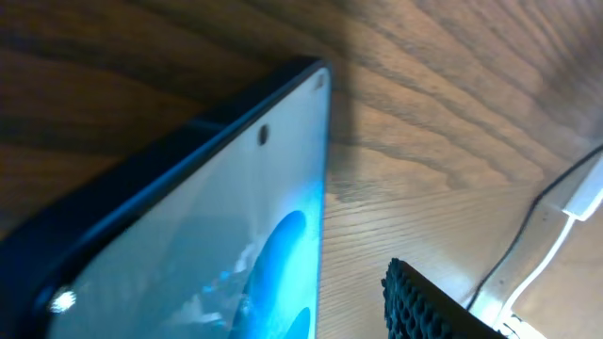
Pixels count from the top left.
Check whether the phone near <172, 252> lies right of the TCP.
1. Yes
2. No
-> 2. No
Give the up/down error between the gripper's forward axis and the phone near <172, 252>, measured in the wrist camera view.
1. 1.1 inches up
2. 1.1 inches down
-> 1. 1.1 inches up
